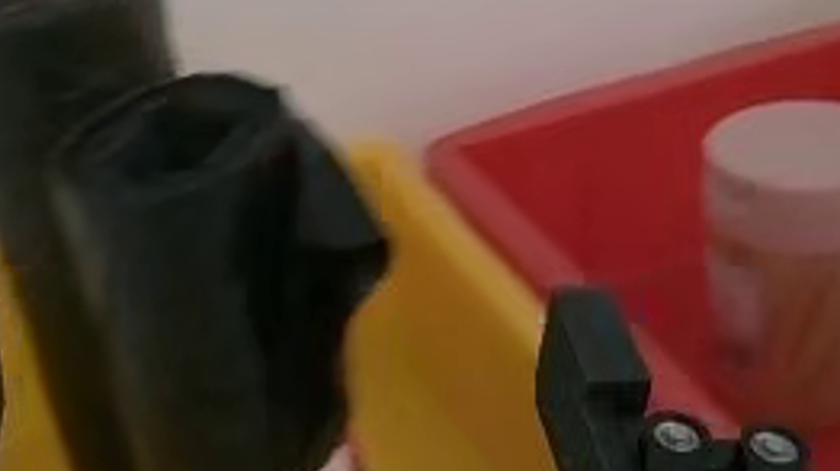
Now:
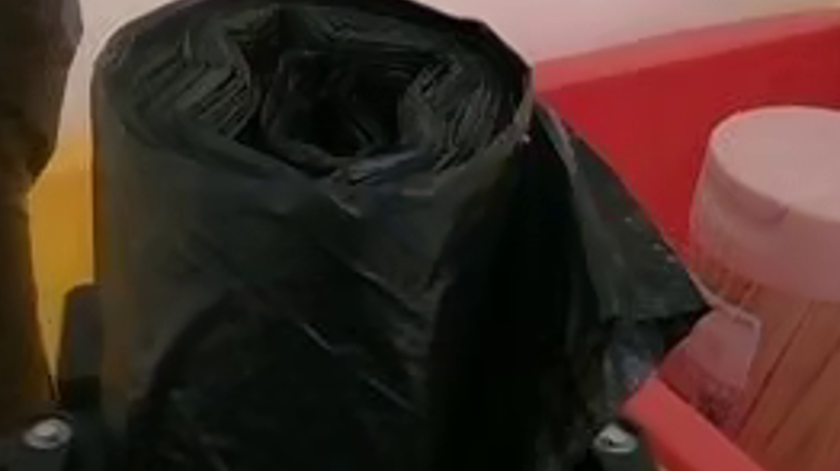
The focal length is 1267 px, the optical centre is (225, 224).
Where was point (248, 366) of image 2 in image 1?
[169, 277]
